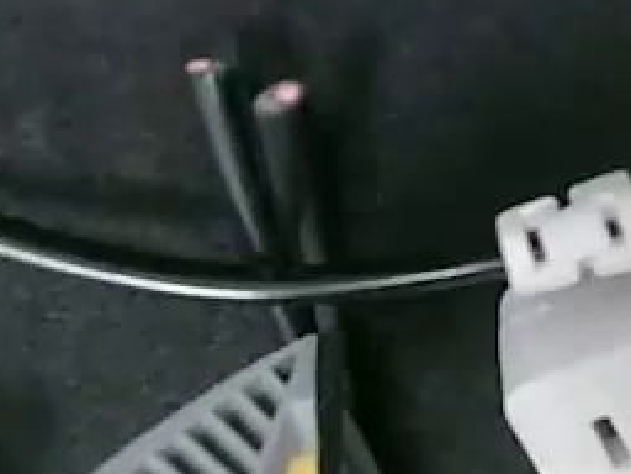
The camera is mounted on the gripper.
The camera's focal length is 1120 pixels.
The point at (x=472, y=366) has a depth from the camera of 128 millimetres.
The point at (x=545, y=206) has a depth from the camera of 112 millimetres.
The point at (x=242, y=80) has a depth from the camera of 112 millimetres.
The point at (x=232, y=23) has a depth from the camera of 109 millimetres.
The point at (x=575, y=18) has a depth from the camera of 106 millimetres.
The point at (x=533, y=423) has a depth from the camera of 108 millimetres.
The direct distance between the point at (x=232, y=23) and the point at (x=472, y=366) works out to 48 millimetres.
The photo places the point at (x=462, y=265) at a depth of 117 millimetres.
